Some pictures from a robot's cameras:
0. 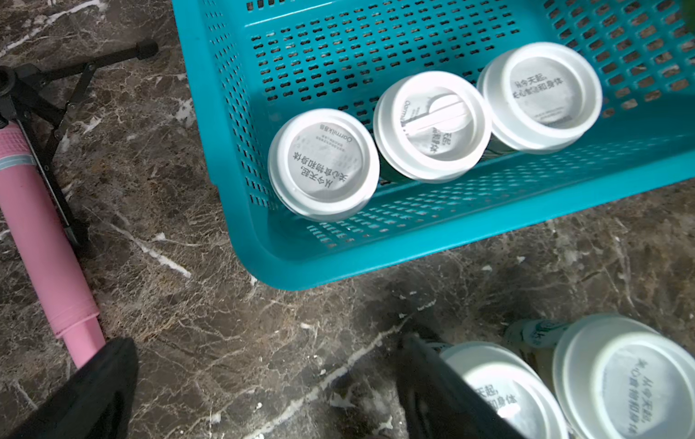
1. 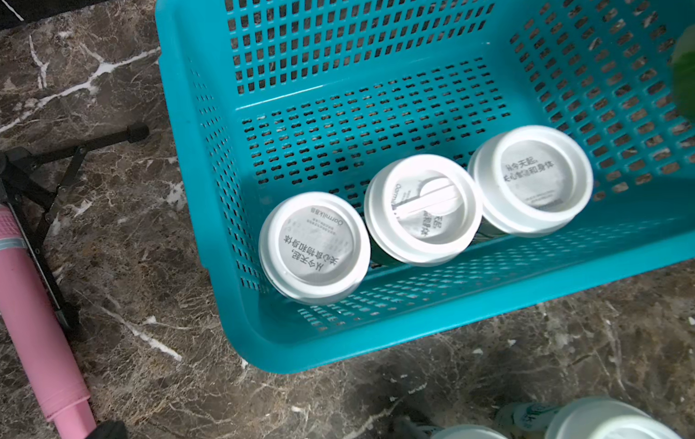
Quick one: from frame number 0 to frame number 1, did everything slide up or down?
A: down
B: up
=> A
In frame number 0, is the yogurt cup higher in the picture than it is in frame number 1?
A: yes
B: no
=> A
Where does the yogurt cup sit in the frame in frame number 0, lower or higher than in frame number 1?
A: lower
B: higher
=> B
